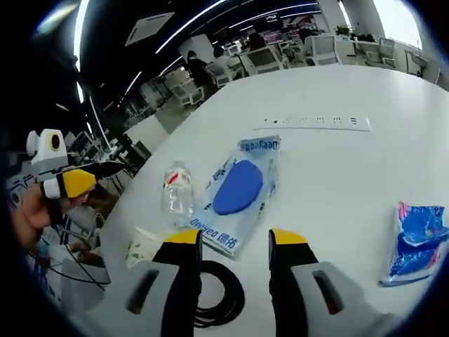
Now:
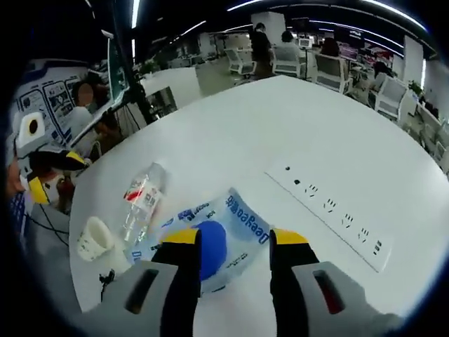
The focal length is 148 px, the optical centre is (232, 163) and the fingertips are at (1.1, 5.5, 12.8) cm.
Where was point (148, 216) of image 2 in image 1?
[189, 192]
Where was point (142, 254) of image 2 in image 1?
[199, 219]
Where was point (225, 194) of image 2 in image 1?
[236, 148]
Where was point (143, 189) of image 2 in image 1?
[178, 172]
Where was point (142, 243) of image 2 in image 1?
[195, 212]
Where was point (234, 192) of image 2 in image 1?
[241, 141]
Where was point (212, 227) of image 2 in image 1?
[240, 164]
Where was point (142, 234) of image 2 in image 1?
[191, 206]
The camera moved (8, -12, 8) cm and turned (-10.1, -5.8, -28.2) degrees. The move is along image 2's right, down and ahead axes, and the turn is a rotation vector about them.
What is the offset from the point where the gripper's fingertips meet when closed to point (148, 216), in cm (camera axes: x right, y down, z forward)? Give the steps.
In image 1: (189, 192)
Lens distortion: too large to triangulate
Depth by eye: about 20.8 cm
Right of the camera: about -14.1 cm
Down from the camera: about 8.9 cm
From the fingertips = (right, down, depth) - fingertips = (-14.1, 8.9, 20.8) - (1.1, 5.5, 12.8) = (-15.2, 3.4, 8.0) cm
Would the fingertips close on that exact spot? no
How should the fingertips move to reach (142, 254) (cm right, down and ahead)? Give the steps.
In image 1: (199, 219)
Lens distortion: too large to triangulate
Depth by eye: about 16.6 cm
Right of the camera: about -14.0 cm
Down from the camera: about 14.2 cm
From the fingertips = (right, down, depth) - fingertips = (-14.0, 14.2, 16.6) - (1.1, 5.5, 12.8) = (-15.1, 8.7, 3.8) cm
Would the fingertips close on that exact spot? no
